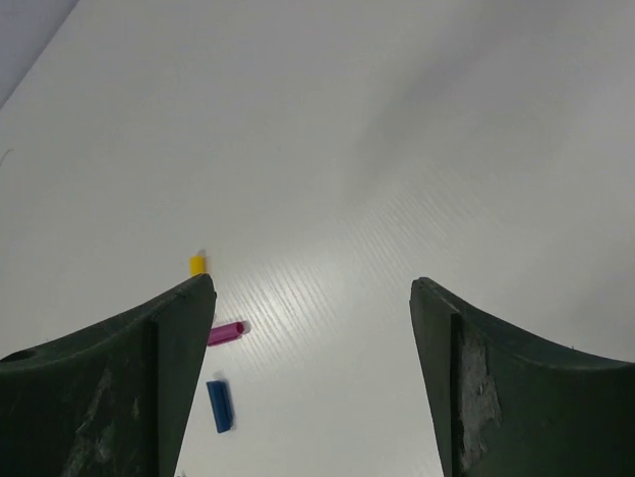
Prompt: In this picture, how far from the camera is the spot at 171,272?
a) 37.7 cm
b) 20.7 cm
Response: a)

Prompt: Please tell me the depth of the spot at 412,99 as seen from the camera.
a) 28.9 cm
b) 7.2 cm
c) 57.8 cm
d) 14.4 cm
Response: a)

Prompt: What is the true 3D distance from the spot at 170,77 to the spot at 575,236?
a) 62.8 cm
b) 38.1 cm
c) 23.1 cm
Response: b)

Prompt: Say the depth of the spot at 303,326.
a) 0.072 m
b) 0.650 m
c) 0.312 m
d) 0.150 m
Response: c)

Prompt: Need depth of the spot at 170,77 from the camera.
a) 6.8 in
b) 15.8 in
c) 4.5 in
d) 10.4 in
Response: b)

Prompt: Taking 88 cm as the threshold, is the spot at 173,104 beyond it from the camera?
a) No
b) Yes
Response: a)

